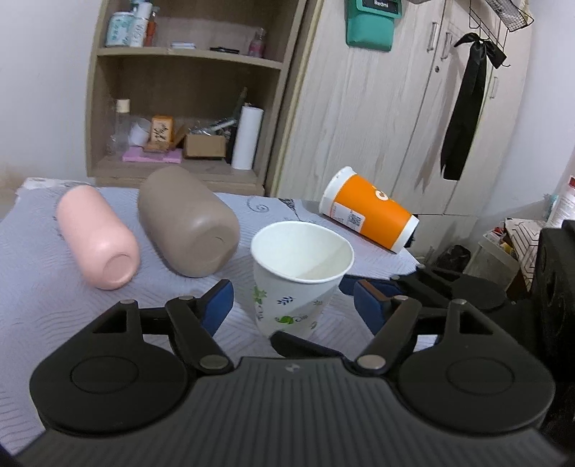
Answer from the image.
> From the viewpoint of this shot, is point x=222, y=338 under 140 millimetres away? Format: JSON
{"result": false}
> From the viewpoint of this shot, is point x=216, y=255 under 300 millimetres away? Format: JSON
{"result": true}
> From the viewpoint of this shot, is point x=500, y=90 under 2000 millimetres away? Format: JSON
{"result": true}
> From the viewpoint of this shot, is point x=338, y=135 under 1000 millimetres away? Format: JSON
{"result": true}
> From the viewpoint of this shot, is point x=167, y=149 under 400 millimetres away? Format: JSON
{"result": false}
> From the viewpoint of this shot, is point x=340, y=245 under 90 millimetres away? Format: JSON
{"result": false}
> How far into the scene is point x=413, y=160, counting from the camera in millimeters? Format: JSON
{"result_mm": 781}
